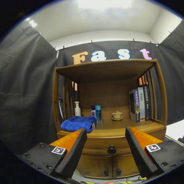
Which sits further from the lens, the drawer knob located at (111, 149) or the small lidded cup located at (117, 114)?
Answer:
the small lidded cup
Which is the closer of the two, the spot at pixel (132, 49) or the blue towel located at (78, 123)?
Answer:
the blue towel located at (78, 123)
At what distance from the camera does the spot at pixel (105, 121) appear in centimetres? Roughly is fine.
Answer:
60 cm
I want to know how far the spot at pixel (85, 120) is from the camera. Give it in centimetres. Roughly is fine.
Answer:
46 cm
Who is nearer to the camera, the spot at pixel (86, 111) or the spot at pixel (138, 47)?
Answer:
the spot at pixel (86, 111)
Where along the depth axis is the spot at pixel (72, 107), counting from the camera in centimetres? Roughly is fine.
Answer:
60 cm
